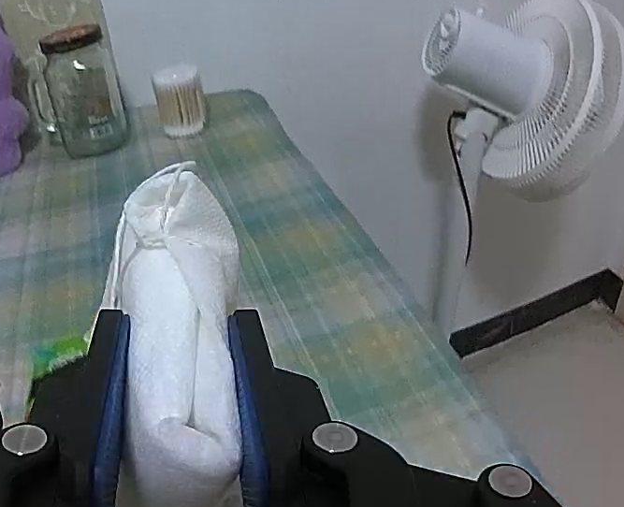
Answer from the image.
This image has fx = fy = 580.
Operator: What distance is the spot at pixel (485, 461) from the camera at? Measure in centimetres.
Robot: 28.3
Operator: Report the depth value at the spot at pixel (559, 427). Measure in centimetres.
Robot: 112.0
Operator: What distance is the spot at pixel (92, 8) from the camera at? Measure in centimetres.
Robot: 62.7
